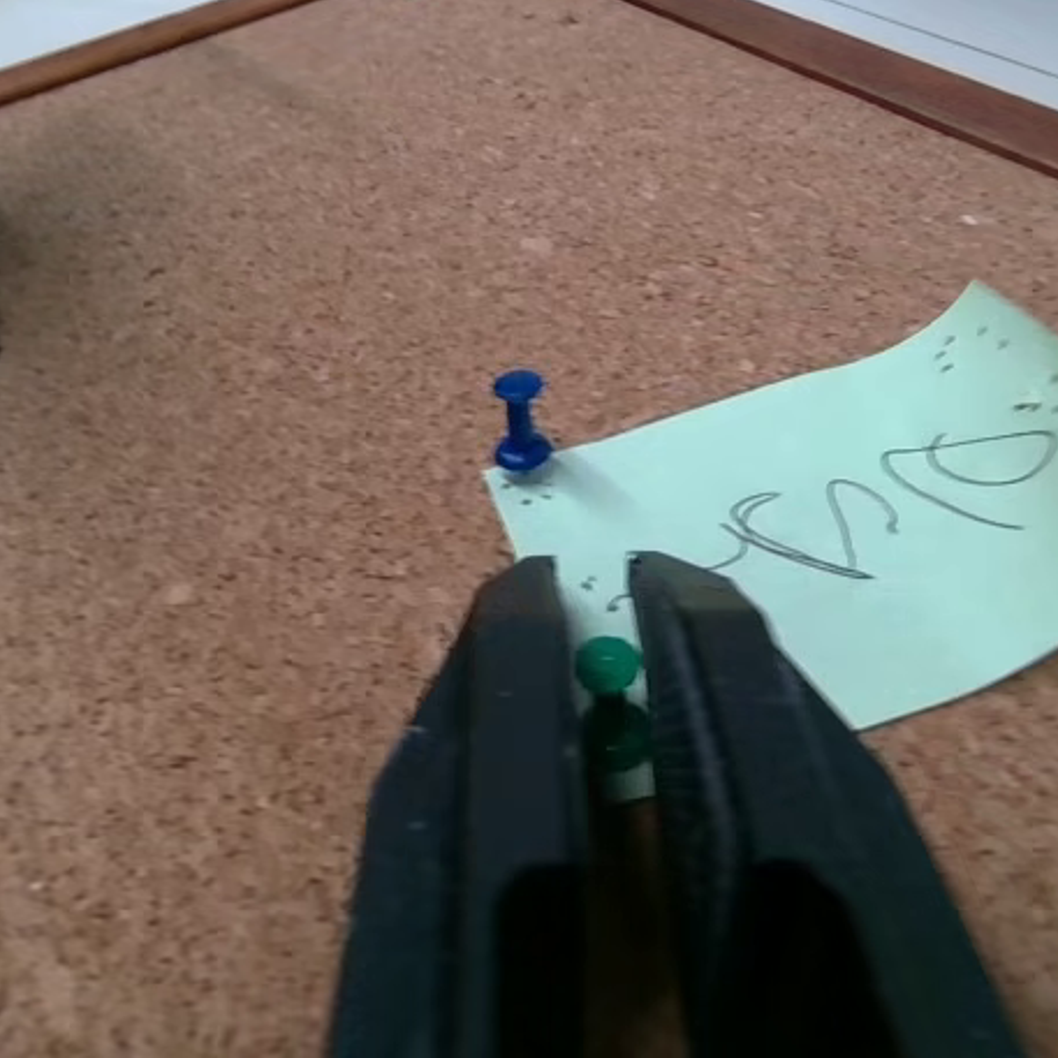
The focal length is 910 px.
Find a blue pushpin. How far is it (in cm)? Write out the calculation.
Pixel: (522, 450)
Edges: (521, 371), (524, 473)
Span in the image = sqrt((524 - 521)^2 + (473 - 371)^2) = 102 px
Actual span: about 1.4 cm
Depth = focal length * actual span / span in the image = 910 * 1.4 / 102 = 12.5 cm
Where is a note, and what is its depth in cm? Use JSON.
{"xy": [934, 508], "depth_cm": 11.6}
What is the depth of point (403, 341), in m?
0.148
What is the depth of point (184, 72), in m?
0.231
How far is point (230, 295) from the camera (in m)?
0.161
